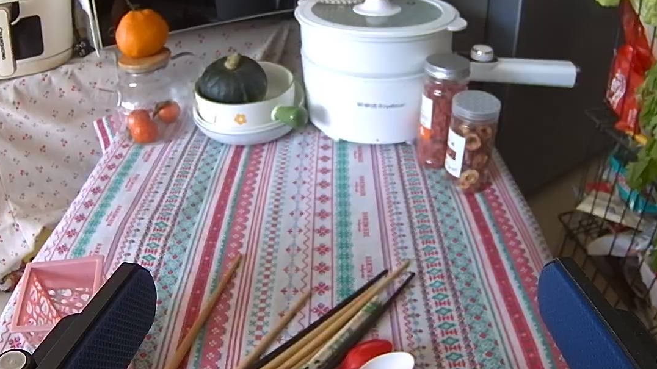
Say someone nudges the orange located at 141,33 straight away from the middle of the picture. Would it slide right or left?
left
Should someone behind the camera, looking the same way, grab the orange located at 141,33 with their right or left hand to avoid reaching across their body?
left
